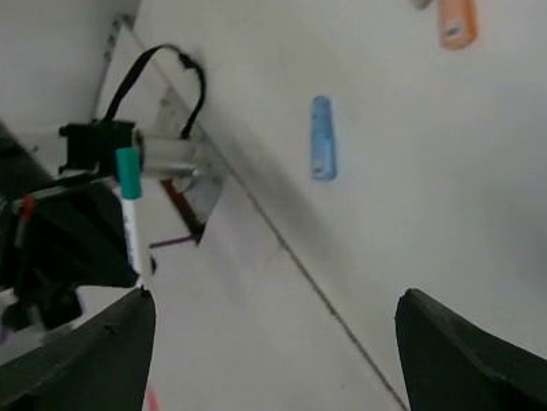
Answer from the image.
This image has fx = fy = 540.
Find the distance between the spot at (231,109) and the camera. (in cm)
It's roughly 66.9 cm from the lens.
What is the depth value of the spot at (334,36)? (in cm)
Roughly 53.1 cm from the viewpoint.
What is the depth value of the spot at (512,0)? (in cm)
Roughly 39.2 cm from the viewpoint.
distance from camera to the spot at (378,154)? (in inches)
The spot at (378,154) sits about 19.3 in away.
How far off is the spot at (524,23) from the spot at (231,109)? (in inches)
Somewhere around 14.5 in.
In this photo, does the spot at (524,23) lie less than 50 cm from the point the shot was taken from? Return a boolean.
true
